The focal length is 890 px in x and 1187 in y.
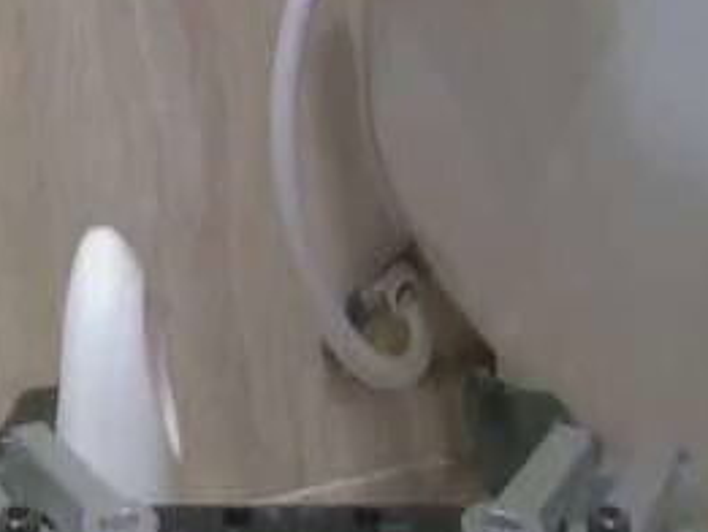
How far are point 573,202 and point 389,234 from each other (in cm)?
38.6

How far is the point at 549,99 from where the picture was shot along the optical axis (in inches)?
15.26

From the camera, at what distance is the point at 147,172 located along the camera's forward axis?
2.405 feet

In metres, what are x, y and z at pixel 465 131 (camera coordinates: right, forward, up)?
(0.056, 0.473, 0.054)

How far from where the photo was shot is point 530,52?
397 millimetres

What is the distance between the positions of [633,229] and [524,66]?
8.1 cm

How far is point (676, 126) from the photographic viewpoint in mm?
318

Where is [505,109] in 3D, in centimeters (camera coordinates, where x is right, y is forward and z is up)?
(7.0, 42.7, 5.6)

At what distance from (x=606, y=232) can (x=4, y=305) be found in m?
0.49

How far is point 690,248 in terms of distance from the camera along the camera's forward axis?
327mm

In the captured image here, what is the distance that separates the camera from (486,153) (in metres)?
0.45

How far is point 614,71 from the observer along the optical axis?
1.121 ft

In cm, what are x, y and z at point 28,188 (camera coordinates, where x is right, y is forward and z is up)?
(-26.4, 68.2, 4.6)

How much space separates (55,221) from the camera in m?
0.70

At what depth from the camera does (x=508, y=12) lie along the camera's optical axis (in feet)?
1.34
